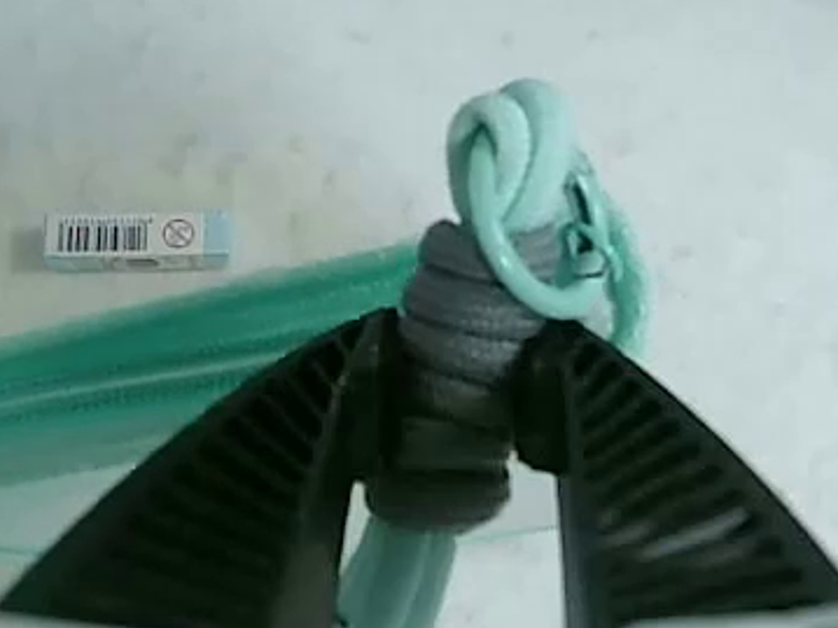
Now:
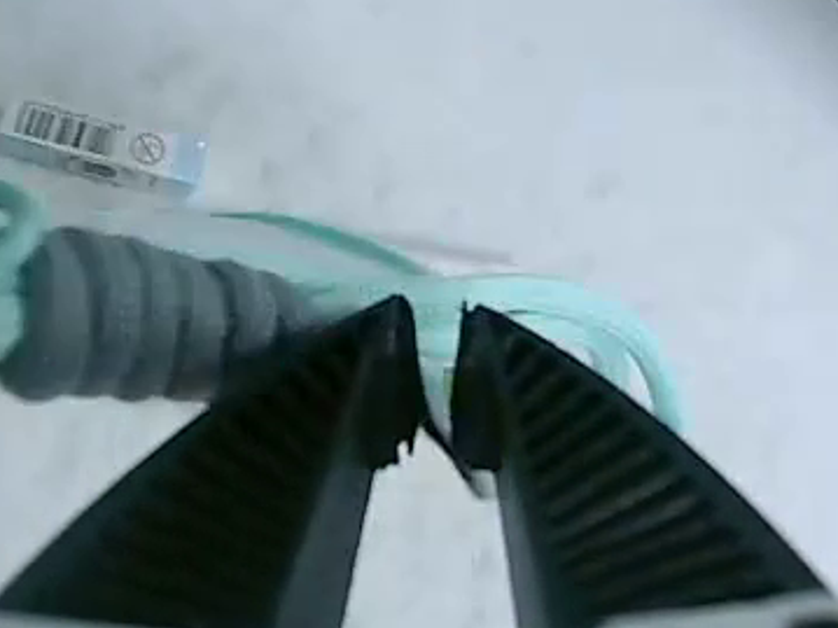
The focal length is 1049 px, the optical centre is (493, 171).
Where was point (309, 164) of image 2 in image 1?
[333, 203]
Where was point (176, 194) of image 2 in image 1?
[217, 267]
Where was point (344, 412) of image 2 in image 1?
on the gripper
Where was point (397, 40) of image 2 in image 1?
[390, 60]
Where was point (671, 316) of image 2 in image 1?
[719, 251]
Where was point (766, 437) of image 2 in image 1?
out of view
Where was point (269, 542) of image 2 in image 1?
on the gripper
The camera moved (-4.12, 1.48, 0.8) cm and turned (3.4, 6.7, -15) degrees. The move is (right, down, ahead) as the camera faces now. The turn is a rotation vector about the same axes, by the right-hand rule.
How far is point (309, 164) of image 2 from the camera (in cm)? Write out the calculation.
In image 1: (333, 203)
Lens distortion: small
Corrected for the turn = (333, 203) rotated by (-3.4, -6.7, 15) degrees = (194, 206)
Parallax in x = 194 - 309 = -115 px
Pixels from centre = 194 - 493 = -299 px
Depth = (focal length * move right - pixels from centre * move ahead) / parallax = (1049 * (-4.12) - (-299) * 0.8) / (-115) = (-4321.88 - (-239.2)) / (-115) = -4082.68 / (-115) = 35.5 cm
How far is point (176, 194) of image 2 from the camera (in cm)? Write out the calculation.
In image 1: (217, 267)
Lens distortion: small
Corrected for the turn = (217, 267) rotated by (-3.4, -6.7, 15) degrees = (56, 240)
Parallax in x = 56 - 176 = -120 px
Pixels from centre = 56 - 493 = -437 px
Depth = (focal length * move right - pixels from centre * move ahead) / parallax = (1049 * (-4.12) - (-437) * 0.8) / (-120) = (-4321.88 - (-349.6)) / (-120) = -3972.28 / (-120) = 33.1 cm
